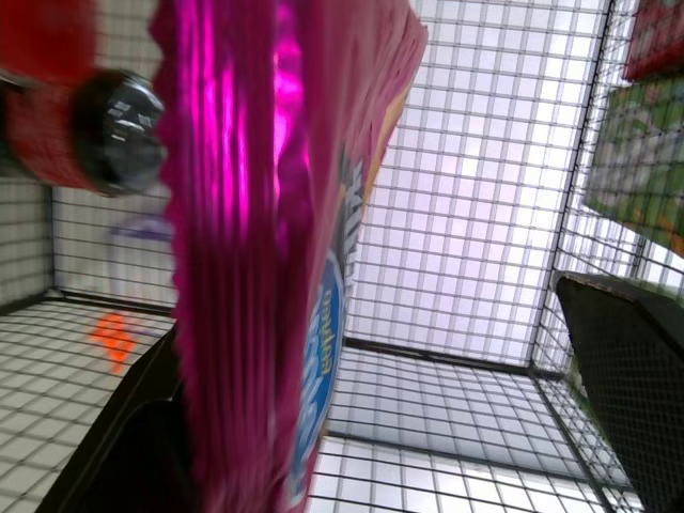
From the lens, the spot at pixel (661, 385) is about 6.6cm away.
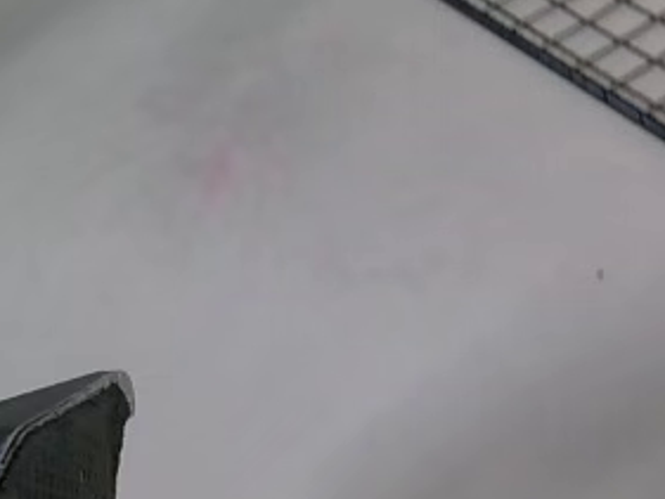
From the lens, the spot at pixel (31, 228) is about 26.9cm away.
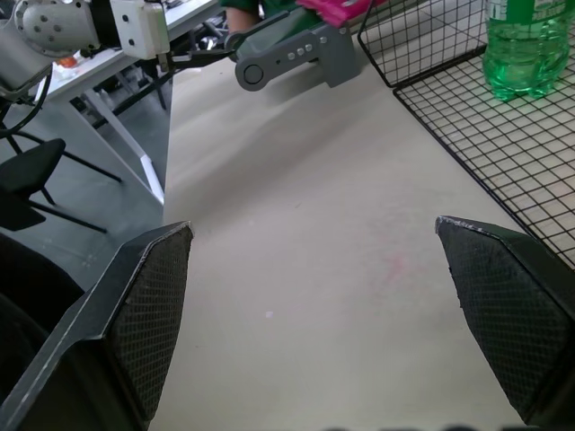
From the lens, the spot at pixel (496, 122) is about 30.7cm away.
